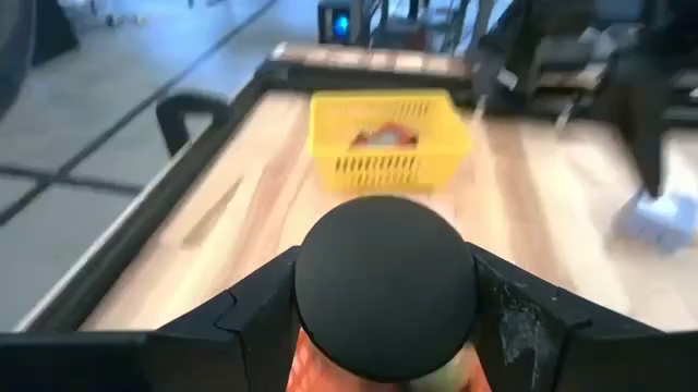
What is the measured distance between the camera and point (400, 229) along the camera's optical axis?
93mm

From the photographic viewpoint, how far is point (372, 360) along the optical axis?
7.8 cm

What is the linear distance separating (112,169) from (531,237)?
1944 millimetres

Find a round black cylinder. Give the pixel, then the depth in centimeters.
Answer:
[384,285], 8.5 centimeters

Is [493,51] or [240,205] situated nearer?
[240,205]

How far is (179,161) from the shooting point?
0.376 meters

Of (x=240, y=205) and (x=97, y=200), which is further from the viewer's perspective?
(x=97, y=200)

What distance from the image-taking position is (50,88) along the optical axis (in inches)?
91.89

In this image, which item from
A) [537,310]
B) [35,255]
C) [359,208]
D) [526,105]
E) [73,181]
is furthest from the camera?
[73,181]

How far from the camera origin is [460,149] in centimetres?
32.7

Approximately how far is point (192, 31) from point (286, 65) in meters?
3.173

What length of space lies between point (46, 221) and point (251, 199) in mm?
1618

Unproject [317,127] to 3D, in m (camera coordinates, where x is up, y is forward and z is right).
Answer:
(0.078, 0.387, -0.036)

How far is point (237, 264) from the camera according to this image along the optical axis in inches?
11.66

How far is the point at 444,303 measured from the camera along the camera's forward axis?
0.084 m

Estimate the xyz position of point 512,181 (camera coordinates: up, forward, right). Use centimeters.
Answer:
(2.0, 37.9, 17.3)

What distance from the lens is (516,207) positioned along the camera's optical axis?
349 mm
